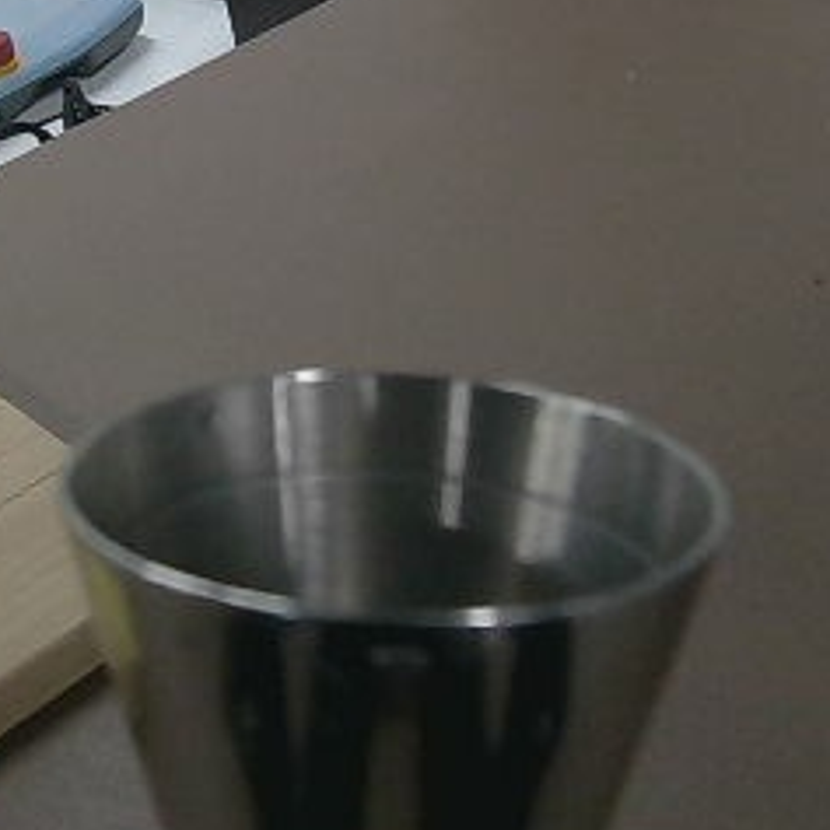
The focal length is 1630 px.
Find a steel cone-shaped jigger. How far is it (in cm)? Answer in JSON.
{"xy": [453, 712], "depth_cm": 9.9}
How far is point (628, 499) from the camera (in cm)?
12.8
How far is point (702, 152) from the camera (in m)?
0.626
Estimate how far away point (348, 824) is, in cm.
10.1
